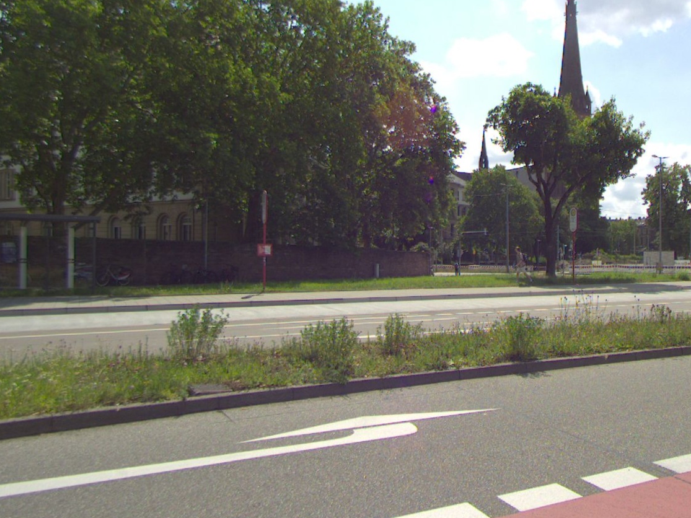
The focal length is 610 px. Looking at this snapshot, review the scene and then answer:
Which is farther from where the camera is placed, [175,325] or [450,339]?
[450,339]

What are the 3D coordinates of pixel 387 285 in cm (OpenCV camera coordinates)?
(166, 101, 2395)

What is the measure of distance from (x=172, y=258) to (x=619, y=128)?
25465 mm

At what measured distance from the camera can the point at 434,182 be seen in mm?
50781

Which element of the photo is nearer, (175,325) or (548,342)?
(175,325)

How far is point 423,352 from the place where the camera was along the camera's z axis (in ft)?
24.1

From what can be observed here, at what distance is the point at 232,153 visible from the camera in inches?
1174

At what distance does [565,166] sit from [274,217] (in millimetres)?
17651

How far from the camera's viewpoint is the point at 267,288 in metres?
22.7

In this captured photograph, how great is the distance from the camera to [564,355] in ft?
25.2

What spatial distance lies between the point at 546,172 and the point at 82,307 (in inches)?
1047

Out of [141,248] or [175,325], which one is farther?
[141,248]

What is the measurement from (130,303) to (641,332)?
568 inches

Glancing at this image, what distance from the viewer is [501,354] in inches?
297

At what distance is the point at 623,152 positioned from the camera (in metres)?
31.8

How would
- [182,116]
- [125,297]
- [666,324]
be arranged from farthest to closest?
[182,116]
[125,297]
[666,324]

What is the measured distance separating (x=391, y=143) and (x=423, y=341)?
37342 millimetres

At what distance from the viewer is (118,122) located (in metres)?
26.7

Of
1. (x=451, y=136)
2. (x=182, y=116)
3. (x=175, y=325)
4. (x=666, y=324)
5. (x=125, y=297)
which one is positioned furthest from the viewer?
(x=451, y=136)

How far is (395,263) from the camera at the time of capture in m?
53.1

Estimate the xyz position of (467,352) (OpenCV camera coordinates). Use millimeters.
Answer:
(1539, 1142, 7572)

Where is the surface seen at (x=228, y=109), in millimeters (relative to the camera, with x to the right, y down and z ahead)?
(-5676, -7106, 31279)

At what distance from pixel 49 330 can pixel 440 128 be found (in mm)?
37207
